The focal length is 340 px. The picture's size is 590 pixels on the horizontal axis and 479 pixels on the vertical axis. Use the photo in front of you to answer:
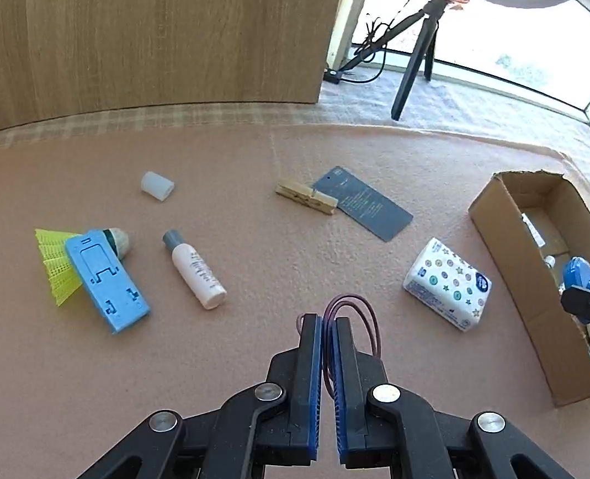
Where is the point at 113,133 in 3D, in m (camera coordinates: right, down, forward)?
(-0.214, -0.121, 0.342)

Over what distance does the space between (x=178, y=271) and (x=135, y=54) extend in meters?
0.262

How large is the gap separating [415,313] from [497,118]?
1.594 feet

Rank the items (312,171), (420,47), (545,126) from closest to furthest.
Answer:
(312,171)
(420,47)
(545,126)

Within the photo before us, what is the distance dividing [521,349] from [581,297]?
14.1cm

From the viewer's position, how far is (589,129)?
2.335 ft

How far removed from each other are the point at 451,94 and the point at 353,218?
396 mm

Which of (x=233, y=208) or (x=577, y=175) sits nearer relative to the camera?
(x=233, y=208)

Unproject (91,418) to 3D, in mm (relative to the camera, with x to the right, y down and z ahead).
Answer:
(-149, 127, 187)

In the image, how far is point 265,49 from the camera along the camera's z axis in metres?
0.360

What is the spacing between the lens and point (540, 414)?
23.1 centimetres

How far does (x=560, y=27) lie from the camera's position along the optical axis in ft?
1.628

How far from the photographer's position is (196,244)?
28.2 centimetres

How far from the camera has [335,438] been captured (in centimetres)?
21.1

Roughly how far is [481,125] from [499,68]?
261 millimetres

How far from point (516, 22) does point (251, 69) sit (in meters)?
0.593

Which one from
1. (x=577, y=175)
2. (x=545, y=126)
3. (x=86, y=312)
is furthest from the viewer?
(x=545, y=126)

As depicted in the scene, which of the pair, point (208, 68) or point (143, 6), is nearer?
point (143, 6)

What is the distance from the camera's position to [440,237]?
332mm

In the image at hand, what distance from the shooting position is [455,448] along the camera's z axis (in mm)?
59

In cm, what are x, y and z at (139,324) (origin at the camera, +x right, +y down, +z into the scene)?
(-11.9, 6.4, 23.5)

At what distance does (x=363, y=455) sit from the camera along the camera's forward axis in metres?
0.064

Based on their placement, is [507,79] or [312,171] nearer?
[312,171]
